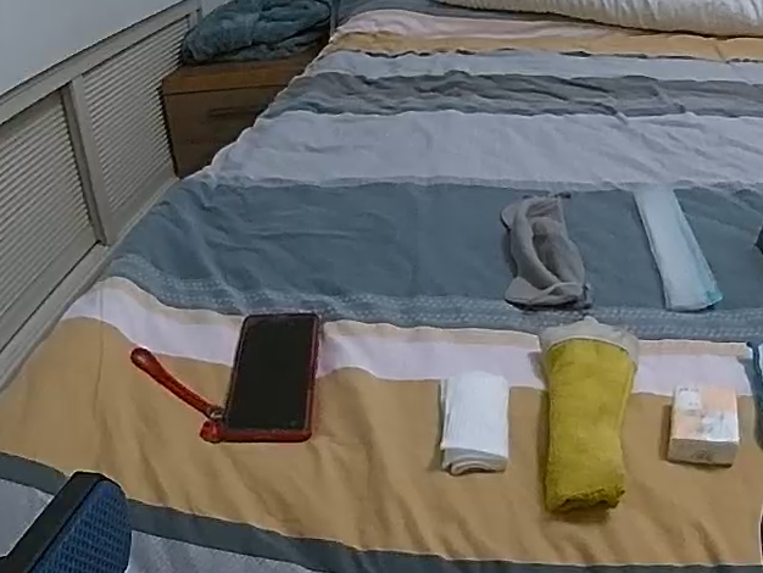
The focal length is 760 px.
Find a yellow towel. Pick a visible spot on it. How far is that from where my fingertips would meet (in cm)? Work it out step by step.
Where the fingertips would meet: pixel (452, 483), depth ~ 13.1 cm
Yellow towel: pixel (586, 360), depth ~ 43.8 cm
Forward = object depth - fingertip depth = 43.8 - 13.1 = 30.7 cm
Right of the fingertips ~ 7.8 cm
Down from the fingertips ~ 0.9 cm
Straight-line distance = sqrt(forward**2 + right**2 + down**2) = sqrt(30.7**2 + 7.8**2 + 0.9**2) = 31.7 cm
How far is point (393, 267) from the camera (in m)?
0.578
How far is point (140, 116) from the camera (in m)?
1.563
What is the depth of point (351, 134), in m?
0.876
